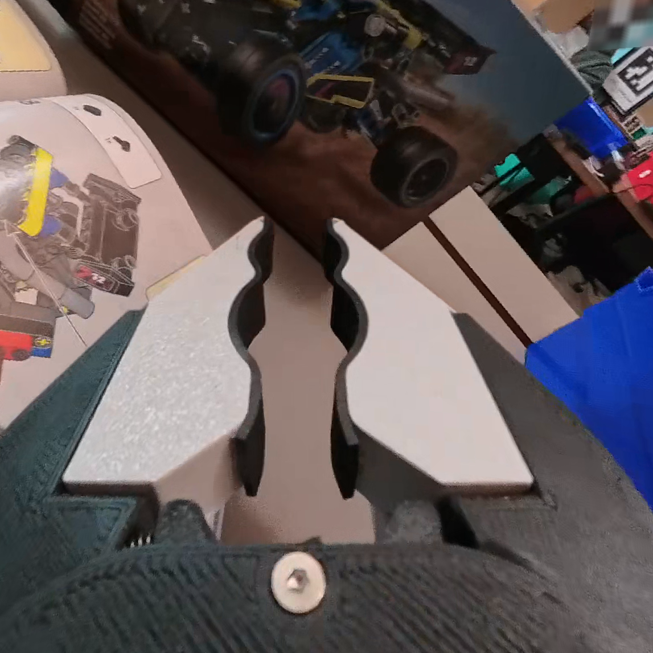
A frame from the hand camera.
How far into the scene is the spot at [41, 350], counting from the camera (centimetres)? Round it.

Approximately 13 cm.

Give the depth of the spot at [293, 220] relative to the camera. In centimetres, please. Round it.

Approximately 23 cm.

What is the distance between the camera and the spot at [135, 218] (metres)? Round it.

Approximately 0.16 m.

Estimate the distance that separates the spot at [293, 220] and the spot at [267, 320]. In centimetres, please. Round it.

Approximately 6 cm.

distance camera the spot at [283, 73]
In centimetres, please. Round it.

Approximately 19 cm.

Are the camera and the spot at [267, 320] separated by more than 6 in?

Yep.

